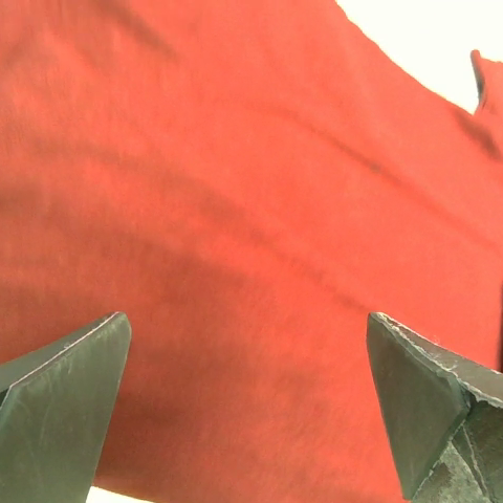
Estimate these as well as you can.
**Question:** What direction, left or right, puts the gripper in line with the maroon cloth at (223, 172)? Reply in plain English.
**Answer:** Pretty sure it's left.

**Question:** If I'm looking through this camera, how far away is the maroon cloth? Use cm. Reply in plain English.
**Answer:** It's 21.9 cm away.

